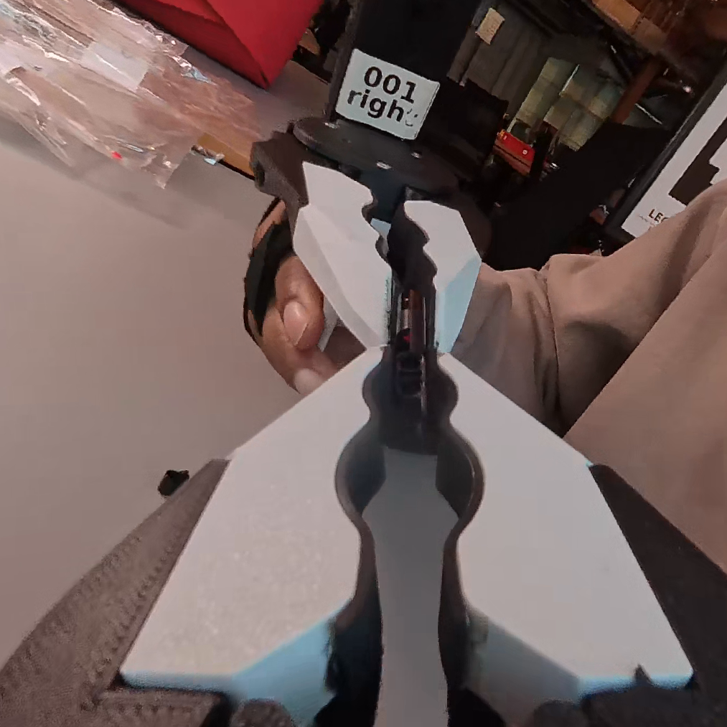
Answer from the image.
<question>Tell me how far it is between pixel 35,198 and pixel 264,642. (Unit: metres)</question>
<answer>About 0.407 m.</answer>
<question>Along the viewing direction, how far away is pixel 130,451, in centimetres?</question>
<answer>I'd say 25.4 cm.</answer>
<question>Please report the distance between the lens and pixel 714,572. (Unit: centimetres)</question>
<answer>Roughly 7.1 cm from the viewpoint.</answer>
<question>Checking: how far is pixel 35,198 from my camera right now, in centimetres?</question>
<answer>I'd say 39.8 cm.</answer>
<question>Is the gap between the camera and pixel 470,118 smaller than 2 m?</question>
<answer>No.</answer>
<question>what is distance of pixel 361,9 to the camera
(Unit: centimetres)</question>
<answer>Around 24.1 cm.</answer>
